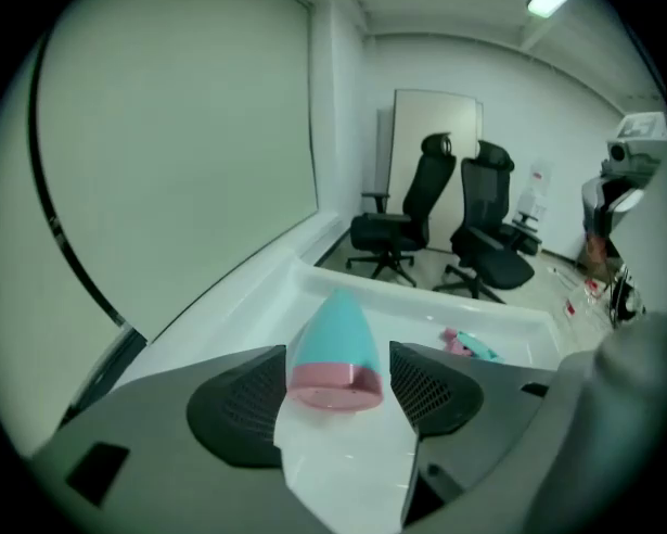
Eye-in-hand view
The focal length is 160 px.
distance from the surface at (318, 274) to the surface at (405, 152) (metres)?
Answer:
About 1.94 metres.
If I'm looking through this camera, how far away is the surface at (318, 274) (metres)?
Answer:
I'd estimate 0.29 metres.
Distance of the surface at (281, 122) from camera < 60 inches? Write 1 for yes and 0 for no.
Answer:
1
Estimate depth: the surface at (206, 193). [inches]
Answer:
Looks like 27 inches.
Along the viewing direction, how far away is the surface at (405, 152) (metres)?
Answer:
The surface at (405, 152) sits about 1.50 metres away.
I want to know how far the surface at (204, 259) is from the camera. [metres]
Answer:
That's 0.77 metres.
